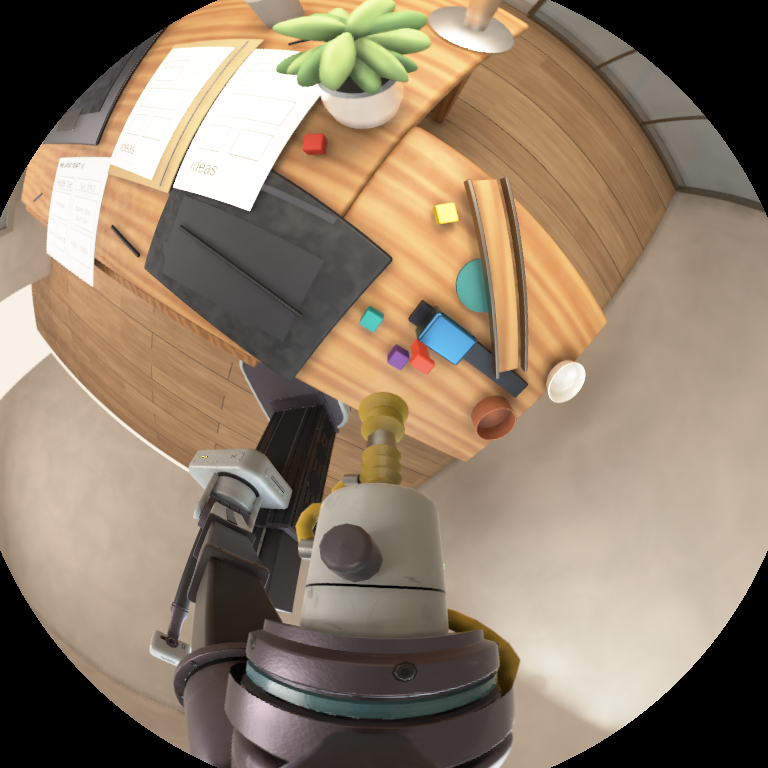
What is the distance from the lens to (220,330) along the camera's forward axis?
48.5 cm

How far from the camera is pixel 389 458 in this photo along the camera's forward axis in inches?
3.59

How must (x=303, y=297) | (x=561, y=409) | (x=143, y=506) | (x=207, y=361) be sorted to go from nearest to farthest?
(x=303, y=297) → (x=561, y=409) → (x=207, y=361) → (x=143, y=506)

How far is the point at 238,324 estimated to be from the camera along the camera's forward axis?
479mm

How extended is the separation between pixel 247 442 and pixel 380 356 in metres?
1.761

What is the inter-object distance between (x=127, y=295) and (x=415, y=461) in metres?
2.577

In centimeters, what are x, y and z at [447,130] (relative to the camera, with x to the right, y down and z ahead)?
(28.7, -114.4, 69.9)

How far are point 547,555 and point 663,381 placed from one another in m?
0.994

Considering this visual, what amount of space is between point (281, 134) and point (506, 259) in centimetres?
47.7

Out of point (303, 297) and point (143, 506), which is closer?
point (303, 297)

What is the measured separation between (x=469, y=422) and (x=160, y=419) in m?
2.630

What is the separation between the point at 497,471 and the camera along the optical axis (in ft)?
4.652

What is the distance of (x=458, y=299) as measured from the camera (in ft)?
1.519

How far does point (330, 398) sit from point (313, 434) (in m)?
0.232

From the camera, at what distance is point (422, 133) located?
0.928ft

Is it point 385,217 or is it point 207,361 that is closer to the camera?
point 385,217

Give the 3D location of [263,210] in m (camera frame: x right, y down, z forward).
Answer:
(-0.222, -0.320, 0.351)

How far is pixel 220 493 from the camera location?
58.2 centimetres

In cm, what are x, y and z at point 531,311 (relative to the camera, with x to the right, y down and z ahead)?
(31.9, -15.7, 46.6)

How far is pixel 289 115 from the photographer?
241mm

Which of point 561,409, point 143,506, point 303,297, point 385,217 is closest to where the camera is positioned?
point 385,217

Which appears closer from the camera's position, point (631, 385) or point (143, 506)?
point (631, 385)

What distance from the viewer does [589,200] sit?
77.8cm
